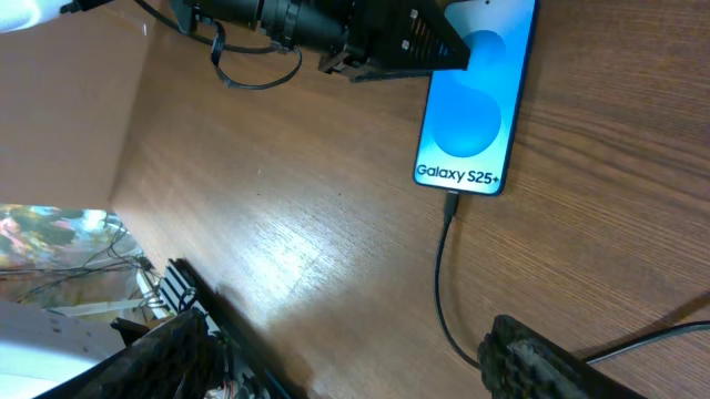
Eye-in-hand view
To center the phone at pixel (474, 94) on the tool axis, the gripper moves 9.9 centimetres right and 2.6 centimetres up.
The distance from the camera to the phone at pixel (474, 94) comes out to 29.4 centimetres.
